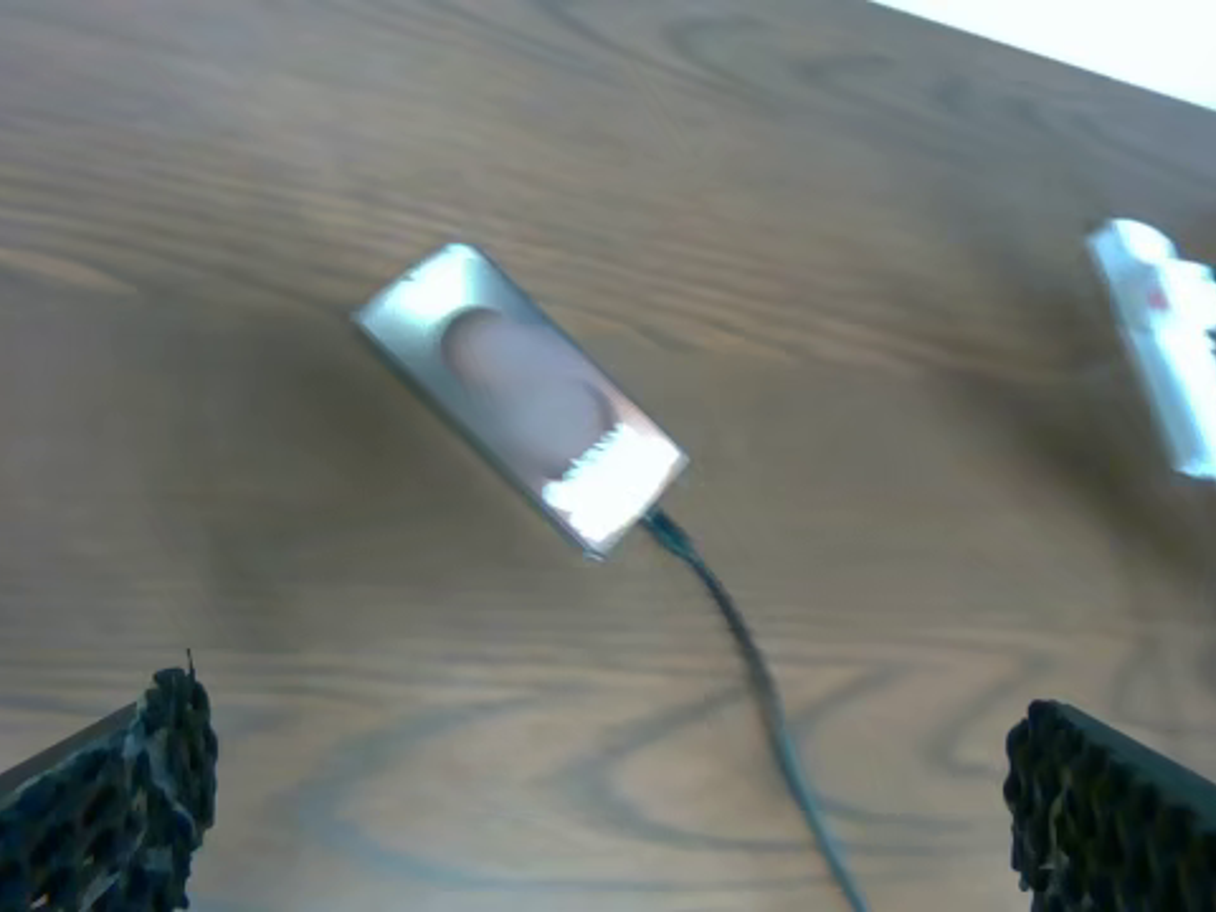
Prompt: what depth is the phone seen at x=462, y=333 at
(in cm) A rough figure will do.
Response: 40 cm.

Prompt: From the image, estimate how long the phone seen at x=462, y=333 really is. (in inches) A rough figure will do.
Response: Somewhere around 6 in.

